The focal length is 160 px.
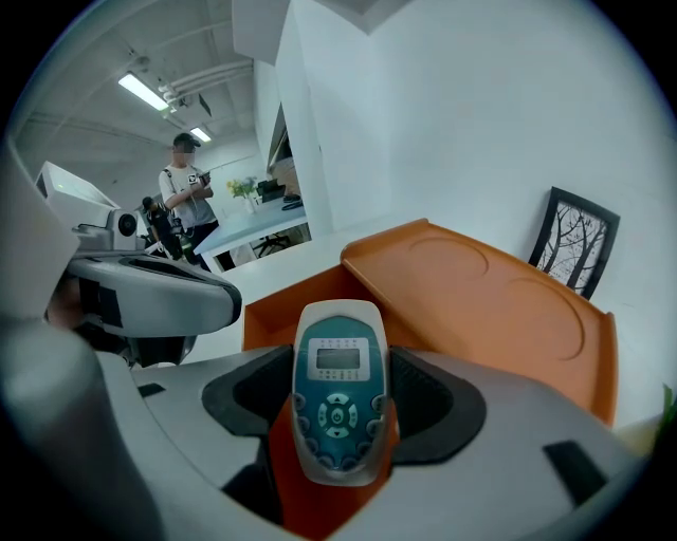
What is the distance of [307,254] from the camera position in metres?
0.35

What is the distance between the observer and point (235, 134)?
9.672 ft

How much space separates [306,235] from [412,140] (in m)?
1.88

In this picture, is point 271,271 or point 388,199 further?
point 388,199

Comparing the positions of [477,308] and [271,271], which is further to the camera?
[271,271]

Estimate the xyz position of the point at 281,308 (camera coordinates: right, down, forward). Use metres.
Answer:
(-0.065, 0.043, 0.166)

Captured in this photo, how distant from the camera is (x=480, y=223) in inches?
9.35

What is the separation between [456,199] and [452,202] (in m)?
0.01

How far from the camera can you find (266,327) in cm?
16.8

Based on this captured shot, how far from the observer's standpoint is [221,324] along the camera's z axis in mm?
71

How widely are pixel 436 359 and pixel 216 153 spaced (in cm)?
545.6

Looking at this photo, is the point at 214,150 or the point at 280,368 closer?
the point at 280,368

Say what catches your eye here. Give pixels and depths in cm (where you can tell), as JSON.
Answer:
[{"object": "person", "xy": [188, 196]}, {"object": "open orange container", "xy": [266, 318], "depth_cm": 16.4}, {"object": "grey-white remote control", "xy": [339, 365], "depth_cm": 7.7}]

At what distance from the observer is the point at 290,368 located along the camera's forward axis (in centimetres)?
8.2

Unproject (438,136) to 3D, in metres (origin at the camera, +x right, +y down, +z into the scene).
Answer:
(0.193, -0.265, 0.236)

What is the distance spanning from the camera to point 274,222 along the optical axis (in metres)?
0.76

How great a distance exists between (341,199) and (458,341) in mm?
391

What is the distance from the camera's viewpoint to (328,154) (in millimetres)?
326
